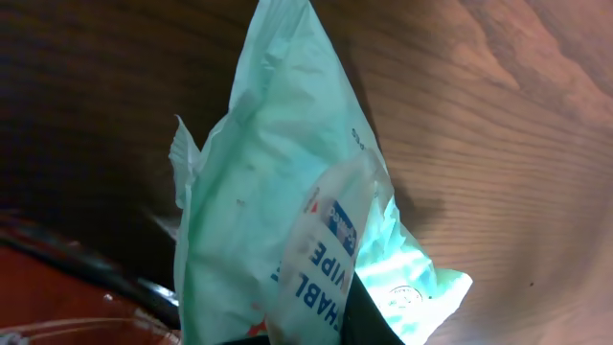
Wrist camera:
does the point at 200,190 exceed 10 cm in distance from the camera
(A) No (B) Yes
(A)
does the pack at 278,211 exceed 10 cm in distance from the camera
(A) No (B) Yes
(A)
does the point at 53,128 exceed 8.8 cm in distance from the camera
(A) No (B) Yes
(A)
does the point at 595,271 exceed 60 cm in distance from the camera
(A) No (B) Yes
(A)
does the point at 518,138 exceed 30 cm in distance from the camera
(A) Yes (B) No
(B)
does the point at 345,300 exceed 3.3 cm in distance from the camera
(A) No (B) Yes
(B)
